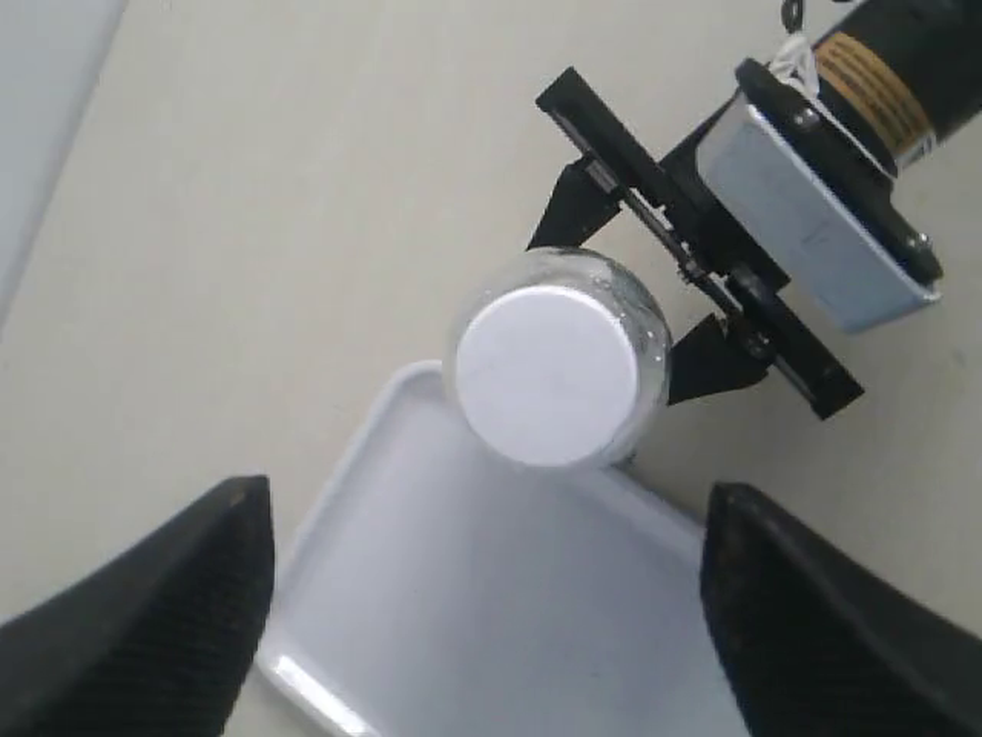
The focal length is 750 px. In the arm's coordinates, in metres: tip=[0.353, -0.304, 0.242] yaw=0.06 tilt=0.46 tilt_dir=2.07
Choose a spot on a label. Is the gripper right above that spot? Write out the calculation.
Label: pixel (850, 68)
Spot straight below the gripper: (600, 428)
Offset right in the picture: about 0.087 m
Offset up in the picture: about 0.125 m
Picture right, in the arm's axes = (cos(yaw), sin(yaw)) = (cos(0.06), sin(0.06)) = (0.998, 0.060)
Picture up, in the arm's axes = (-sin(yaw), cos(yaw)) = (-0.060, 0.998)
Move = offset right * picture right + offset up * picture up = 0.087 * (0.998, 0.060) + 0.125 * (-0.060, 0.998) = (0.079, 0.130) m
Goal = tip + move = (0.353, -0.304) + (0.079, 0.130) = (0.432, -0.174) m
Length of the move = sqrt(0.079^2 + 0.130^2) = 0.152 m
Lined up (within 0.02 m)? 0.152 >= 0.02, so no
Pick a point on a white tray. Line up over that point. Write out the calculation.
White tray: pixel (465, 594)
Spot straight below the gripper: (600, 428)
Offset right in the picture: about -0.068 m
Offset up in the picture: about -0.084 m
Picture right, in the arm's axes = (cos(yaw), sin(yaw)) = (cos(0.06), sin(0.06)) = (0.998, 0.060)
Picture up, in the arm's axes = (-sin(yaw), cos(yaw)) = (-0.060, 0.998)
Move = offset right * picture right + offset up * picture up = -0.068 * (0.998, 0.060) + (-0.084) * (-0.060, 0.998) = (-0.063, -0.088) m
Goal = tip + move = (0.353, -0.304) + (-0.063, -0.088) = (0.290, -0.392) m
Length of the move = sqrt((-0.063)^2 + (-0.088)^2) = 0.108 m
Already lined up (within 0.02 m)? 0.108 >= 0.02, so no
